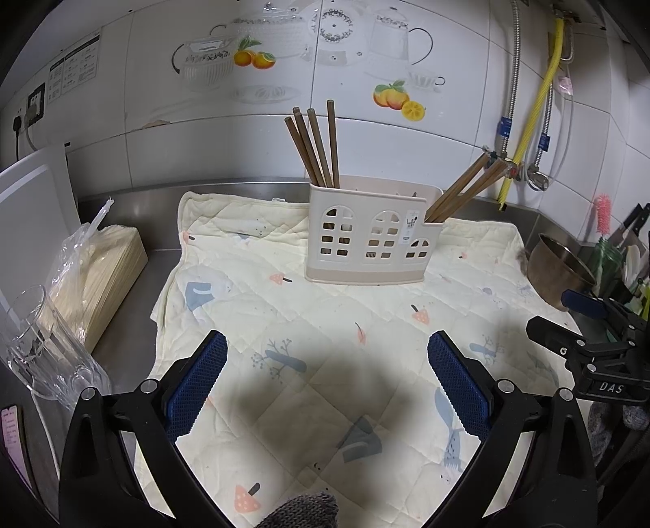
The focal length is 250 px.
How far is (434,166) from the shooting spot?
1.389 ft

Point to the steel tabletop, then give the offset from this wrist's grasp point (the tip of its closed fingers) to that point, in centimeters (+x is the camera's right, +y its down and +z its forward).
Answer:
(125, 345), offset (-25.8, 7.1, 9.8)

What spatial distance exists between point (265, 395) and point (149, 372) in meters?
0.142

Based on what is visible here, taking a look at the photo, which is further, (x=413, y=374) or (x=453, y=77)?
(x=453, y=77)

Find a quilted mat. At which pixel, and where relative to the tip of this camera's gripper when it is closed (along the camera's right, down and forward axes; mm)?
(326,345), offset (-1, 59, 142)

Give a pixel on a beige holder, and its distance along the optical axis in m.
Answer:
[371,234], 0.319 m

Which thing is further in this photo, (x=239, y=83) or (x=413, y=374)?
(x=239, y=83)

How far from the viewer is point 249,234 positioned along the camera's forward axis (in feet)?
1.277

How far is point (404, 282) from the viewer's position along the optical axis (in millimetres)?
376

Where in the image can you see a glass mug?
(38, 345)

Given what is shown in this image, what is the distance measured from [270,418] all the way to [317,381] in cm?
6.3

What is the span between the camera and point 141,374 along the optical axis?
20.5cm

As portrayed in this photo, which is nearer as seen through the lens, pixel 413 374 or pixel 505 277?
pixel 413 374

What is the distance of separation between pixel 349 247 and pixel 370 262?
41 mm

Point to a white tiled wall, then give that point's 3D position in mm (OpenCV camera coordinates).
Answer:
(202, 129), at (-200, -212, 323)

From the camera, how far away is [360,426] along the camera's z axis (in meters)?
0.195

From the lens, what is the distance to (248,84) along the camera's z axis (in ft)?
0.972

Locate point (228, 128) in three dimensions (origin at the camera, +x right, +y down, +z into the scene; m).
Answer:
(-0.156, -0.211, 0.333)

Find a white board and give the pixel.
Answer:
(35, 210)

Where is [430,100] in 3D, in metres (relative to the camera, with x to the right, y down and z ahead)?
(0.180, -0.284, 0.345)

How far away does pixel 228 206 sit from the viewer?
35.8 centimetres

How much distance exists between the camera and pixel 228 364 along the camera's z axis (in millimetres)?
232

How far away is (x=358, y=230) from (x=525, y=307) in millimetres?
347
